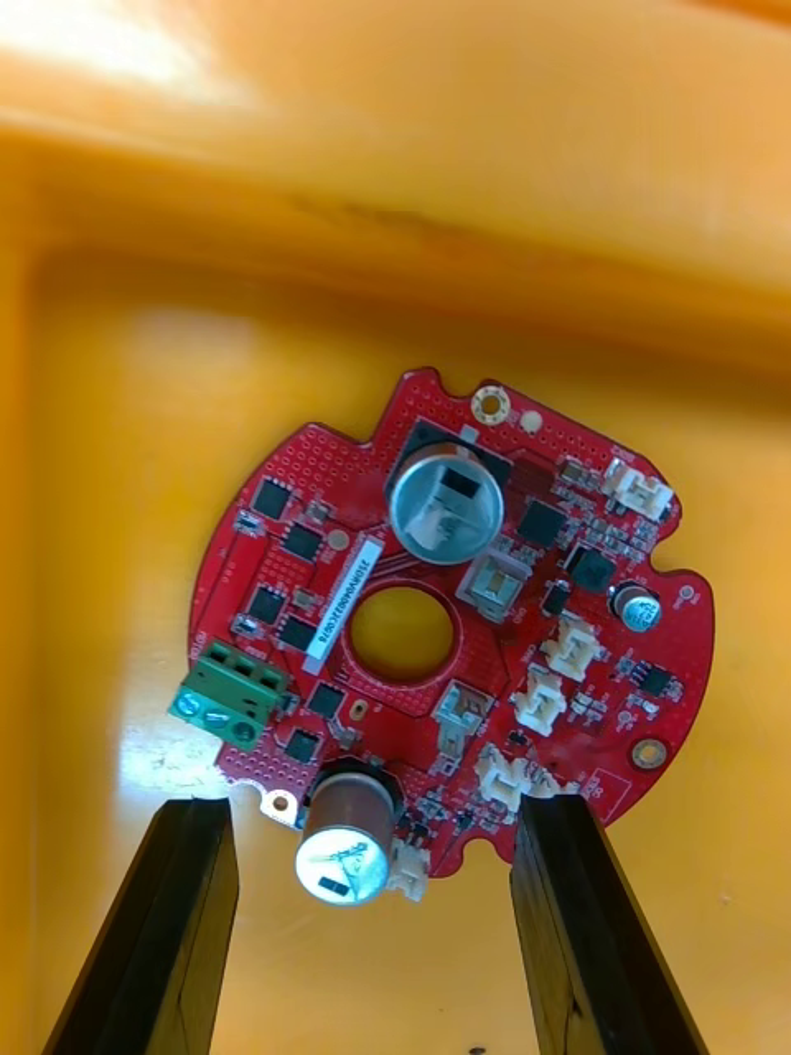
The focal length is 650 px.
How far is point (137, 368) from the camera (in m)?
0.10
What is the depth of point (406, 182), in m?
0.10
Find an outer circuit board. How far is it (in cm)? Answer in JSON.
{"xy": [445, 642], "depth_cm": 11.8}
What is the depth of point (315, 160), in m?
0.10
